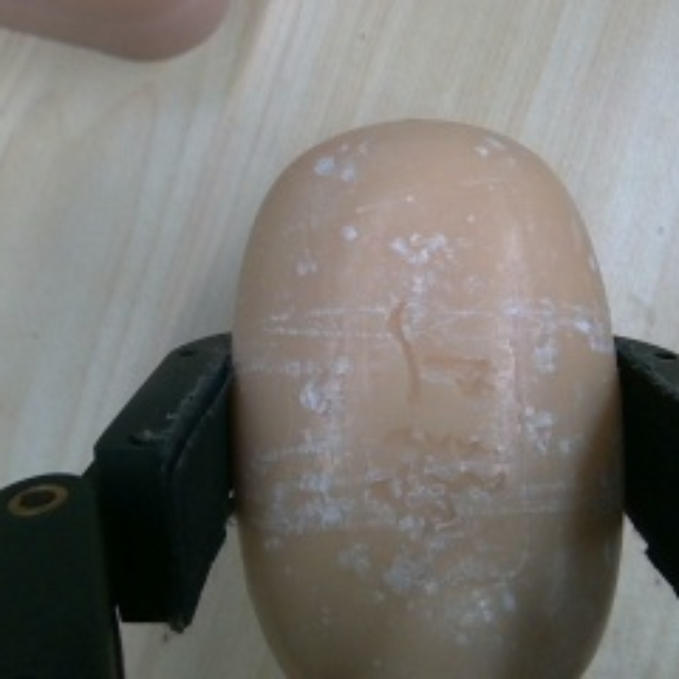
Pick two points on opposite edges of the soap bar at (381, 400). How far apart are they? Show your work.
True span ≈ 5.2 cm
Edges: (233, 400), (618, 400)
Span in pixels = 618 - 233 = 385 px
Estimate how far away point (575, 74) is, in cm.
15.1
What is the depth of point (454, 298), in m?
0.076
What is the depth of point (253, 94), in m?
0.147
